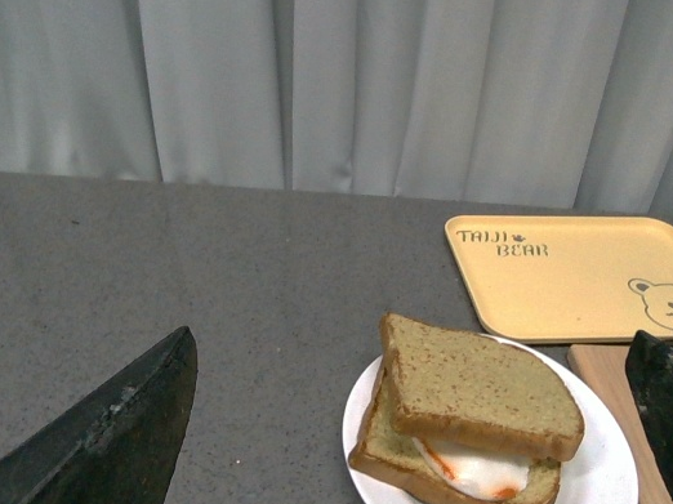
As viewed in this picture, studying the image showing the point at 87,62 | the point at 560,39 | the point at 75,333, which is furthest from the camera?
the point at 87,62

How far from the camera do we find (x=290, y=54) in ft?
2.080

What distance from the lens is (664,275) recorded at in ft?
1.944

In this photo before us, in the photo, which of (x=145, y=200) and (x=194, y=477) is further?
(x=145, y=200)

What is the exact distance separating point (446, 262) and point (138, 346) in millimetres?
341

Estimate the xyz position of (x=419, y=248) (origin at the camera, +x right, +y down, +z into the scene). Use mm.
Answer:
(101, -5, 624)

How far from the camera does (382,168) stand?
712 mm

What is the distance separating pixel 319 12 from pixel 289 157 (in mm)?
199

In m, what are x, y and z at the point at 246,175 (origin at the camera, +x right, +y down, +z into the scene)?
(-0.125, -0.107, 0.729)

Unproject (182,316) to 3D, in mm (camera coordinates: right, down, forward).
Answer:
(-148, 62, 504)

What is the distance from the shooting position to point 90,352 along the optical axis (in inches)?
18.14

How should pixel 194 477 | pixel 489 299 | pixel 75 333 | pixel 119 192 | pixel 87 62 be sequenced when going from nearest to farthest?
pixel 194 477 → pixel 75 333 → pixel 489 299 → pixel 87 62 → pixel 119 192

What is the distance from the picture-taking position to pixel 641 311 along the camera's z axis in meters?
0.534

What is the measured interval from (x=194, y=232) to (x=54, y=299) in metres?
0.173

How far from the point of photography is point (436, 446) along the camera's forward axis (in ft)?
1.094

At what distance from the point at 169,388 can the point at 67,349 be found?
1.422ft

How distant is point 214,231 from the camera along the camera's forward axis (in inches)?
25.34

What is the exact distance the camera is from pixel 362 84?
0.650 m

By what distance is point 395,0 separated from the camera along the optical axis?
1.936ft

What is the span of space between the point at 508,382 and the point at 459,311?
165 mm

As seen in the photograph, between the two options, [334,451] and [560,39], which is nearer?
[334,451]

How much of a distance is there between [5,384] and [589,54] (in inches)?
27.16
